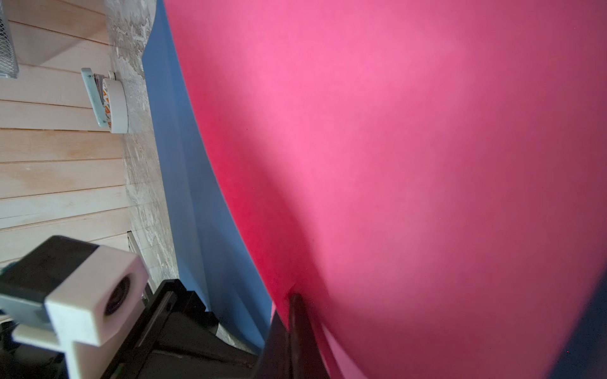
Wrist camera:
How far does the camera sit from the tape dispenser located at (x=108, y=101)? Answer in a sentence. I'd say 15.2 in.
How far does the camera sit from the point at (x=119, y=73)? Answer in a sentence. I'd say 15.4 in.
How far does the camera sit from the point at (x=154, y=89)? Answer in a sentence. I'd say 9.8 in.
